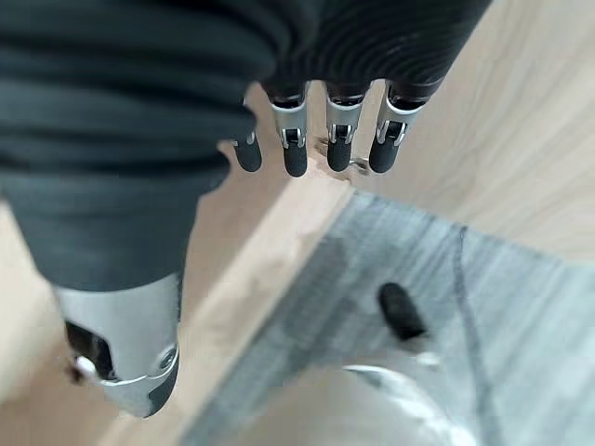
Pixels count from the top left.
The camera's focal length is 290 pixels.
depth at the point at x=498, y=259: 57.4 centimeters
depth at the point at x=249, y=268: 63.3 centimeters
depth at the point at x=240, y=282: 63.2 centimeters
